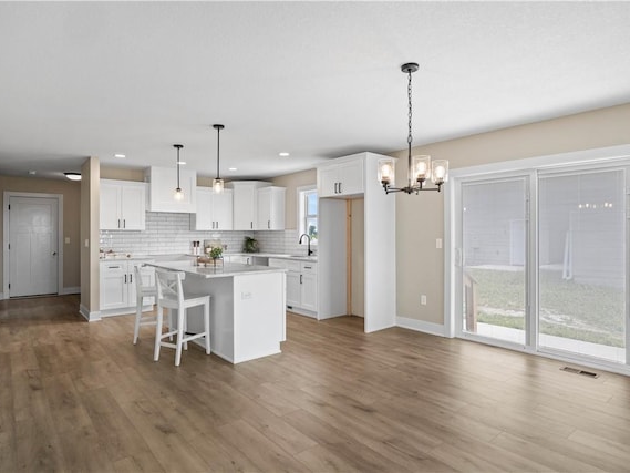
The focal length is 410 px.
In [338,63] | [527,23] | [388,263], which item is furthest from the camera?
[388,263]

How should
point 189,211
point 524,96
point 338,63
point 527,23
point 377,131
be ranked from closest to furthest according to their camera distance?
point 527,23 → point 338,63 → point 524,96 → point 377,131 → point 189,211

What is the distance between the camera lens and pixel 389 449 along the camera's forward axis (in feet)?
8.12

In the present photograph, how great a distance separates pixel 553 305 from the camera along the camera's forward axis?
169 inches

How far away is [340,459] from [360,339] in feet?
8.79

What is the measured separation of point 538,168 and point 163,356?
442 centimetres

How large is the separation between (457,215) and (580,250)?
4.54 ft

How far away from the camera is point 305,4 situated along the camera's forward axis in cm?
208

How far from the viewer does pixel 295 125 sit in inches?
174

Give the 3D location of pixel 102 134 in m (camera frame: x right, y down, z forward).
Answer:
(-2.47, -1.19, 4.74)

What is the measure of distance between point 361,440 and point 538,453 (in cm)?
104

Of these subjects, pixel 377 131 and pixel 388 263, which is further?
pixel 388 263

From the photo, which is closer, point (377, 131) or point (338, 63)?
point (338, 63)

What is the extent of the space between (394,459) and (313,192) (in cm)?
548

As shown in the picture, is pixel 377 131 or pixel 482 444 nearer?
pixel 482 444

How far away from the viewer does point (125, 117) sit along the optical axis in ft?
13.4

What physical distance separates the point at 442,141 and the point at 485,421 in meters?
3.38

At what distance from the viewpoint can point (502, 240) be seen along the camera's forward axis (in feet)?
15.3

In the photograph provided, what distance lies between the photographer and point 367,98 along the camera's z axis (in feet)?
11.6

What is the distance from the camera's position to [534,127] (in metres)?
4.29

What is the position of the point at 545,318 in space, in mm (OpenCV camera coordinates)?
(2429, 864, 4340)

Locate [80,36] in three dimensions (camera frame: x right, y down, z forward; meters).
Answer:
(-1.38, -1.18, 2.40)

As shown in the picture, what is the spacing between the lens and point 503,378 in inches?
145
